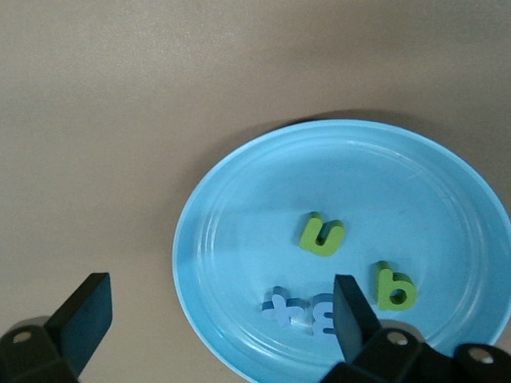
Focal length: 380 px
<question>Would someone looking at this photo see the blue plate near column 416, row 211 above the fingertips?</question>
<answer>Yes.</answer>
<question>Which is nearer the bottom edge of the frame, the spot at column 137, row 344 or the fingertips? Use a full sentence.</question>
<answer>The spot at column 137, row 344 is nearer the bottom of the frame than the fingertips.</answer>
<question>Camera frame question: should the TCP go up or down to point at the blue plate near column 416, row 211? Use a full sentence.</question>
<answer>In the camera picture, the vertical way to aim at the blue plate is up.</answer>
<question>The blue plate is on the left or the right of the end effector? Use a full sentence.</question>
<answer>From the hand's current position, the blue plate is to the right.</answer>
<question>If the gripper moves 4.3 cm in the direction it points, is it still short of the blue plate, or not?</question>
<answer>Yes.</answer>
